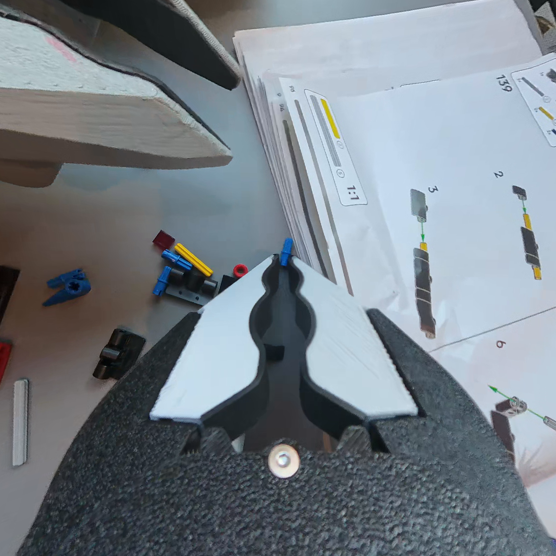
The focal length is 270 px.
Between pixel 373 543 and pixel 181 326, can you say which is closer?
pixel 373 543

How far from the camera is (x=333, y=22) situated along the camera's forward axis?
0.539ft

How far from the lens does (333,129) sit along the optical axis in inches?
5.69

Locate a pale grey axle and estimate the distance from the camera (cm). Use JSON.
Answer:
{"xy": [19, 422], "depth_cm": 13.0}

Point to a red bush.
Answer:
(239,270)

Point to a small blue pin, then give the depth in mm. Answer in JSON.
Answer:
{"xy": [286, 250], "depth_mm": 146}

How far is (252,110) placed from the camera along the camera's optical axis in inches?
5.92

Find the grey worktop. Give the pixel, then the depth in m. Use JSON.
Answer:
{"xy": [109, 207], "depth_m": 0.145}

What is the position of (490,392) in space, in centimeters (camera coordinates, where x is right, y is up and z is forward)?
(9.9, -5.3, 12.2)

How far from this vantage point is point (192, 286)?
14.3 cm

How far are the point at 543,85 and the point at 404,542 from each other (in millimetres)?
253

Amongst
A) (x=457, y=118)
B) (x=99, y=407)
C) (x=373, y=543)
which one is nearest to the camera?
(x=373, y=543)

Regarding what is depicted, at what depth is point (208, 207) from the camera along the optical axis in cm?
15.2

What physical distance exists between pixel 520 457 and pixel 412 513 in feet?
0.389

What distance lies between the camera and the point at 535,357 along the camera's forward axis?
0.126 metres

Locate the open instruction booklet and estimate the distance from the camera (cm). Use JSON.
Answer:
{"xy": [453, 172], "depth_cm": 15.0}

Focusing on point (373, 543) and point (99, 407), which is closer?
point (373, 543)

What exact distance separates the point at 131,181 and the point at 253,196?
64 millimetres

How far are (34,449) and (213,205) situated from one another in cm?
15.0

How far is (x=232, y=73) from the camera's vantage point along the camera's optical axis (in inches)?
3.51

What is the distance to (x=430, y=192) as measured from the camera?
146 millimetres

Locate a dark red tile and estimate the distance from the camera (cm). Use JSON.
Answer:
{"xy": [163, 239], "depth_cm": 14.5}

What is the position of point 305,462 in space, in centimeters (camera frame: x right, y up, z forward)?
(0.5, -3.5, 5.0)
